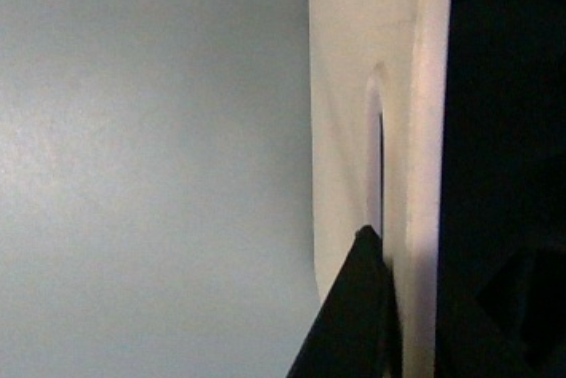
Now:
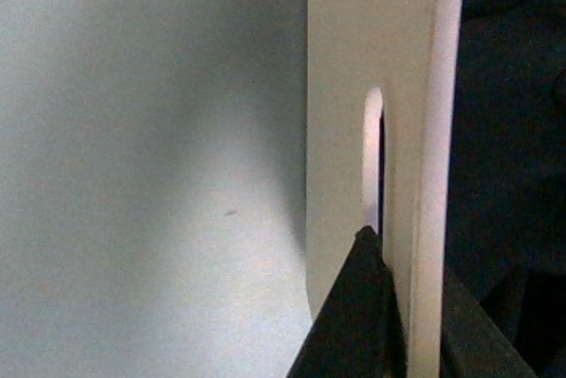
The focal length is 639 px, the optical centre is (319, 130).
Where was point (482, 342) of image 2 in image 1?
on the gripper
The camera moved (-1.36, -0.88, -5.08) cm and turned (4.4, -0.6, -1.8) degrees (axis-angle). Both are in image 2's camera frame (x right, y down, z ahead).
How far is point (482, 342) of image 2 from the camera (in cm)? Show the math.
Same point in image 1: it moves with the camera, so can't triangulate
Depth ~ 7.1 cm
